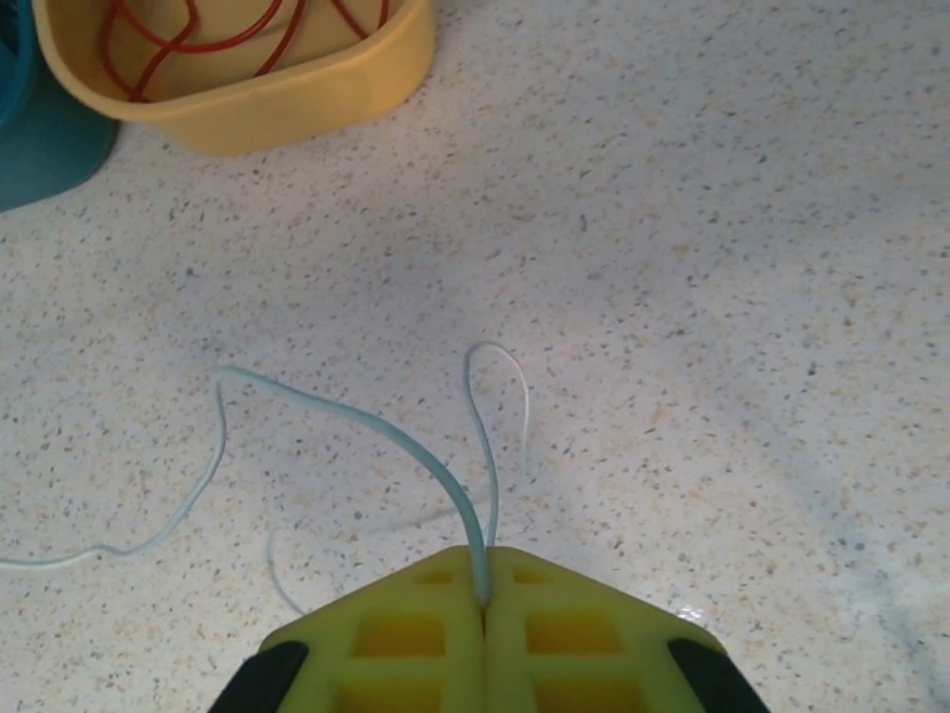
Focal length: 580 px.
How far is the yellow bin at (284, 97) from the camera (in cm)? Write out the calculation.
Actual span ≈ 14.8 cm
Edge pixels: (57, 78), (425, 78)
Apparent span = 425 − 57 = 368 px
Distance from the camera = focal length × actual span ÷ apparent span = 580 × 14.8 ÷ 368 = 23.3 cm
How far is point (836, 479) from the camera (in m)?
0.247
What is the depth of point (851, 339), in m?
0.252
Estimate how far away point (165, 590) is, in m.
0.269
